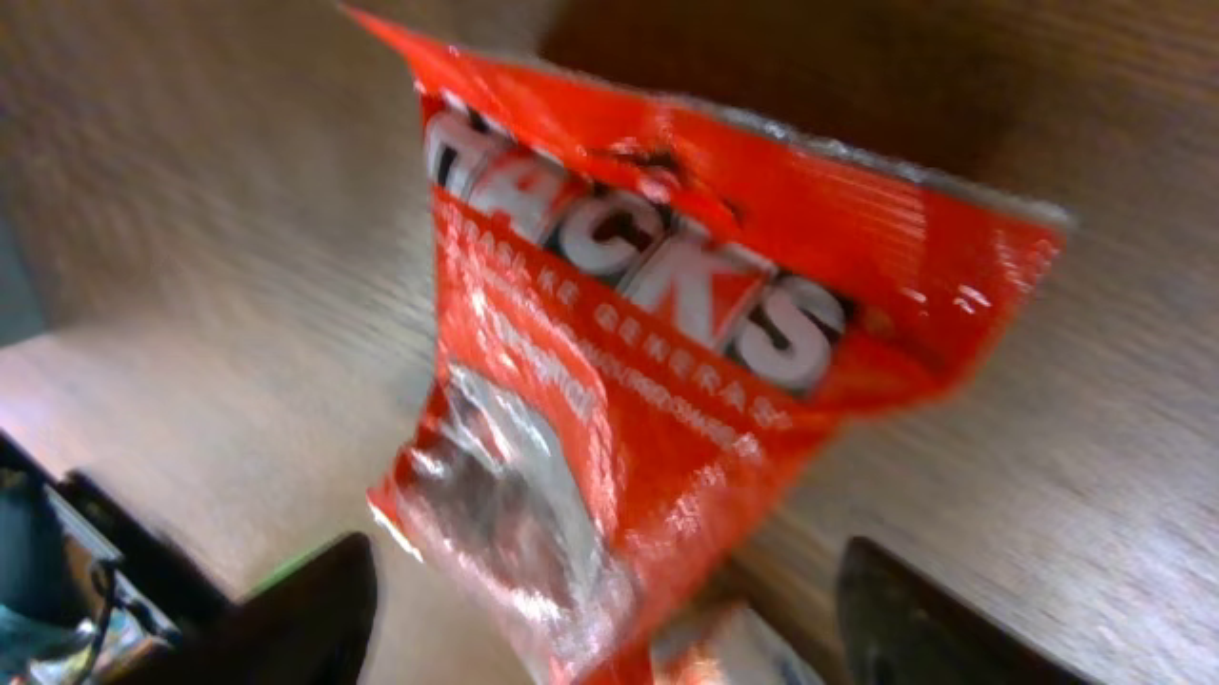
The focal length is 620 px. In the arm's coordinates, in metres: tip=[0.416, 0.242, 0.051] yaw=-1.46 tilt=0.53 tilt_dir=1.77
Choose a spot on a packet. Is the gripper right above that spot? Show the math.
Packet: at (726, 284)
Spot straight below the gripper: (647, 508)
Error right in the picture ~ 0.005 m
Error up in the picture ~ 0.038 m
Picture right, in the arm's axes = (cos(yaw), sin(yaw)) = (cos(-1.46), sin(-1.46)) = (0.111, -0.994)
Picture up, in the arm's axes = (-sin(yaw), cos(yaw)) = (0.994, 0.111)
Move = error right * picture right + error up * picture up = 0.005 * (0.111, -0.994) + 0.038 * (0.994, 0.111) = (0.038, -0.001) m
Target = tip + move = (0.416, 0.242) + (0.038, -0.001) = (0.454, 0.241) m
Length of the move = sqrt(0.038**2 + (-0.001)**2) = 0.038 m
Lined up (within 0.02 m)? 0.038 >= 0.02, so no
